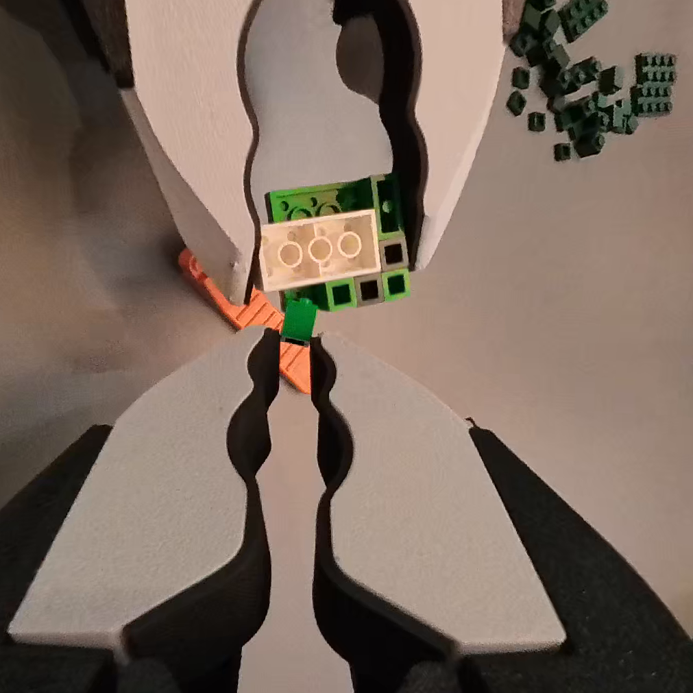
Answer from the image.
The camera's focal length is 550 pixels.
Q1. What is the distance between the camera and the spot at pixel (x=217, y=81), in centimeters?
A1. 11.2

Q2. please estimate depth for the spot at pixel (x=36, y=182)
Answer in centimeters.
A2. 16.0

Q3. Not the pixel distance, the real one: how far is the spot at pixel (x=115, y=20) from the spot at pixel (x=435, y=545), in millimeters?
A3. 106

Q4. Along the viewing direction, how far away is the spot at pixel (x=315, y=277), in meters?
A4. 0.142

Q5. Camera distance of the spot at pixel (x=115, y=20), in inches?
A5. 4.0

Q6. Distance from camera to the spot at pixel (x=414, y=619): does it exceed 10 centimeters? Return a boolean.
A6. false

